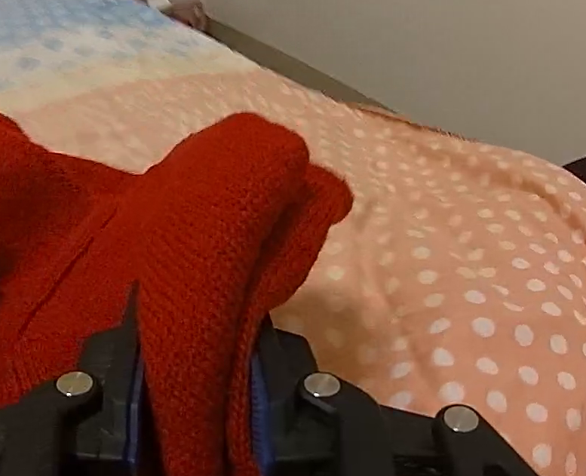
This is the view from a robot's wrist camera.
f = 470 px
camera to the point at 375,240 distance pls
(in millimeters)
Around 269 millimeters.
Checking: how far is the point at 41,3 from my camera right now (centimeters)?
I'd estimate 72.5 centimeters.
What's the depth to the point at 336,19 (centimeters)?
The depth is 138.1 centimeters.
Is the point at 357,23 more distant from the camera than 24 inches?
yes
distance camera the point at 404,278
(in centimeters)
Close to 23.5 centimeters.
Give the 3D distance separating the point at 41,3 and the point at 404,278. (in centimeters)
Looks like 87.0 centimeters.
